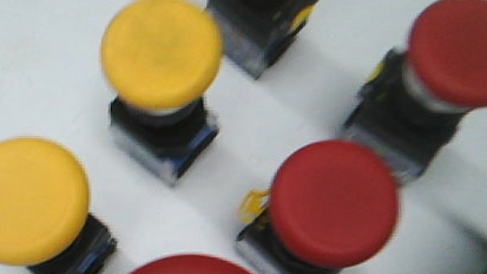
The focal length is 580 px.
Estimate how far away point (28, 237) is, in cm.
16.8
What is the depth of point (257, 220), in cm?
20.8
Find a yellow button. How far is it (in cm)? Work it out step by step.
Position in the image: (22, 200)
Opposite edges: (22, 138), (22, 265)
Span in pixels = 265 - 138 = 127 px
Real span ≈ 3.8 cm
Depth = focal length · real span / span in pixels = 580 · 3.8 / 127 = 17.4 cm
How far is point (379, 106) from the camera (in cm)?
21.6
